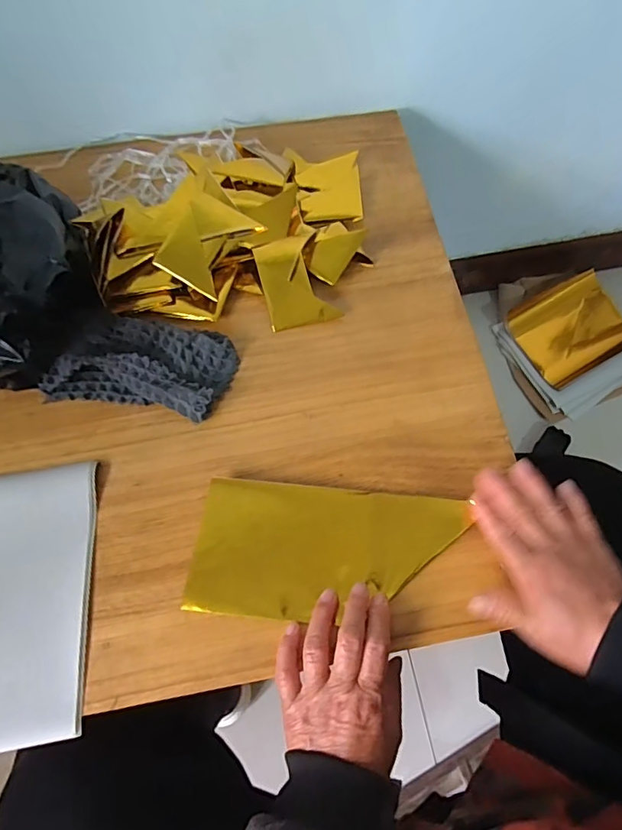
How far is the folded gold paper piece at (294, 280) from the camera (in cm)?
52.0
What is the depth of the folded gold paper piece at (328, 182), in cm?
59.1
